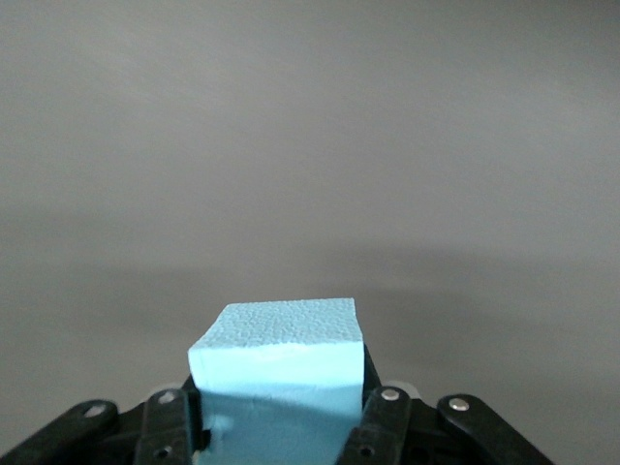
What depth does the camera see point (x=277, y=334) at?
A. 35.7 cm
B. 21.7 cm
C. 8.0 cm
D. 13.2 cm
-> D.
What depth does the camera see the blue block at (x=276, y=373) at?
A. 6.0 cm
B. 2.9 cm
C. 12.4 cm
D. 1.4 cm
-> C.
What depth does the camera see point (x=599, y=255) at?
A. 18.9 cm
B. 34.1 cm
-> B.
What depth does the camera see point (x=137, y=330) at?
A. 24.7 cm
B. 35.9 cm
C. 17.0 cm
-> B.
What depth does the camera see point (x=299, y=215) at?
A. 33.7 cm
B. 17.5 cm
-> A.
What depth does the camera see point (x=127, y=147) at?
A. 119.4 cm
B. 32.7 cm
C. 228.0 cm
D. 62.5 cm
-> B.
